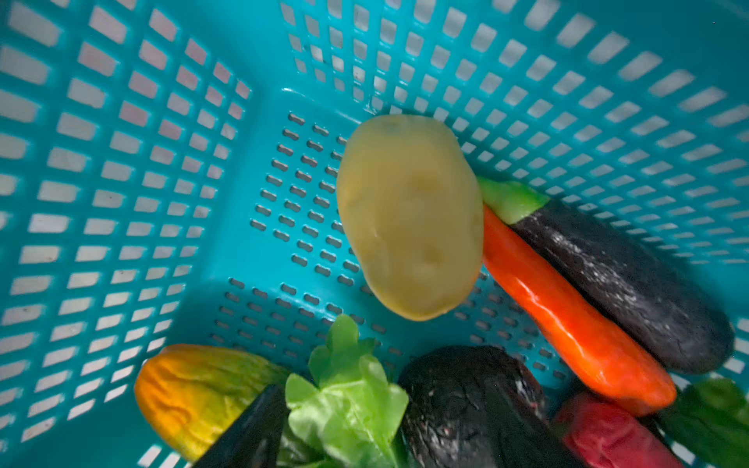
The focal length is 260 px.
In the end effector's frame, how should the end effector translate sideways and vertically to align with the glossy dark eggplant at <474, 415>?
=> Right 4.3 cm; down 3.0 cm.
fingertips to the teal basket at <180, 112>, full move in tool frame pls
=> Left 8.2 cm; up 8.4 cm; forward 6.2 cm.
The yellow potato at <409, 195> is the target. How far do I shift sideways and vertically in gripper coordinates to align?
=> Right 1.3 cm; up 5.6 cm.
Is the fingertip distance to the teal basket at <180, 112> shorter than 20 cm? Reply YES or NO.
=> YES.
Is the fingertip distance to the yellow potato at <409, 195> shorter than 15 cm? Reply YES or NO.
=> YES.
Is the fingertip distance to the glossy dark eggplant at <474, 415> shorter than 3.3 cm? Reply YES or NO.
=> NO.
